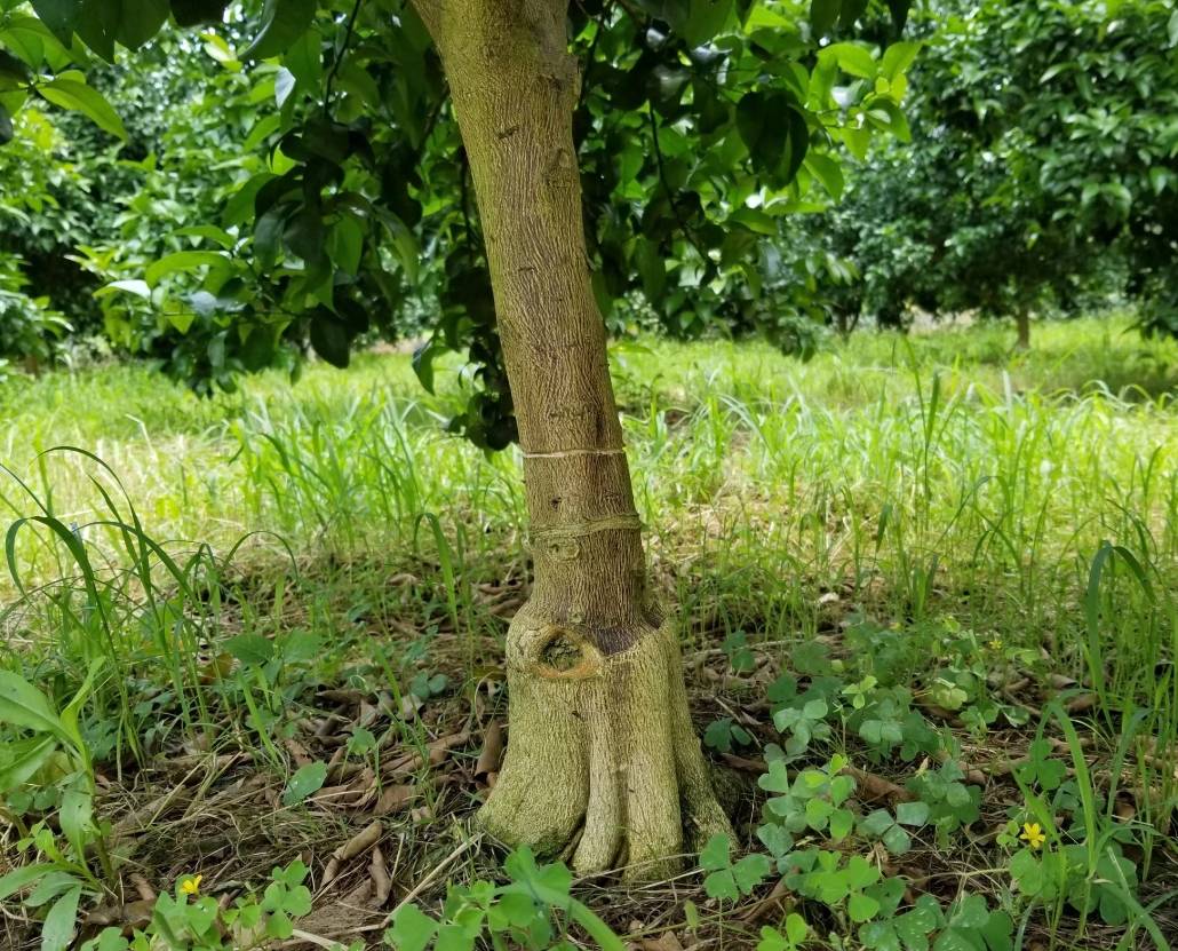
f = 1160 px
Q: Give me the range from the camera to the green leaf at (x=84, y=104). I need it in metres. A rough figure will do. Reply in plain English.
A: From the viewpoint of this photo, the green leaf at (x=84, y=104) is 1.05 metres away.
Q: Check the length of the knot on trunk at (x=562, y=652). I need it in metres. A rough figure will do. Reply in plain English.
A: In the real world, the longest dimension of the knot on trunk at (x=562, y=652) is about 0.07 metres.
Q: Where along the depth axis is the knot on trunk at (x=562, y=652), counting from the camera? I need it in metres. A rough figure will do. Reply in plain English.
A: The z-distance from the camera to the knot on trunk at (x=562, y=652) is 0.97 metres.
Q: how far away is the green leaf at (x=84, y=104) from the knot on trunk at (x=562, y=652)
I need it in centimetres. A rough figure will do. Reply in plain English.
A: From the knot on trunk at (x=562, y=652) to the green leaf at (x=84, y=104) it is 66 centimetres.
